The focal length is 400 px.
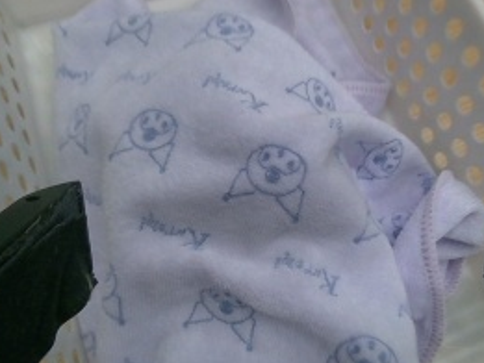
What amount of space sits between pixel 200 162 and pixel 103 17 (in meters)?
0.131

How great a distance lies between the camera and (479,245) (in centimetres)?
18.6

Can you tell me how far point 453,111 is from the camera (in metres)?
0.190

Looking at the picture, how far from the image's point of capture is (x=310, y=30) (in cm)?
25.1

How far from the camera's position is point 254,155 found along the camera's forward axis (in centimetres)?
14.2

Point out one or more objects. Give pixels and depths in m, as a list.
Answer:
- lilac printed cloth (262, 217): 0.143 m

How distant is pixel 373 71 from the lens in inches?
9.35

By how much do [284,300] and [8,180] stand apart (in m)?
0.115

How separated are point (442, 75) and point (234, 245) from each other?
130 mm

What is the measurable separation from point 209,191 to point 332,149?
48mm

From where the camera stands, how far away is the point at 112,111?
16.9cm

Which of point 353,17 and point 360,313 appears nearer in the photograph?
point 360,313

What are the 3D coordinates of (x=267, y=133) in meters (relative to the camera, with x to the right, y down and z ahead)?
(0.009, -0.017, 0.142)

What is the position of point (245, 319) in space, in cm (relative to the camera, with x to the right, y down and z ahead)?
(0.1, 5.1, 14.6)

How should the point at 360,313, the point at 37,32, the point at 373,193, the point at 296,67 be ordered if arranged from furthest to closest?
the point at 37,32 → the point at 373,193 → the point at 296,67 → the point at 360,313

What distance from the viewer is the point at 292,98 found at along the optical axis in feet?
0.540

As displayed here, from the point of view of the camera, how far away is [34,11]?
23.1 cm

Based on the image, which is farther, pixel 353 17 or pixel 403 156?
pixel 353 17
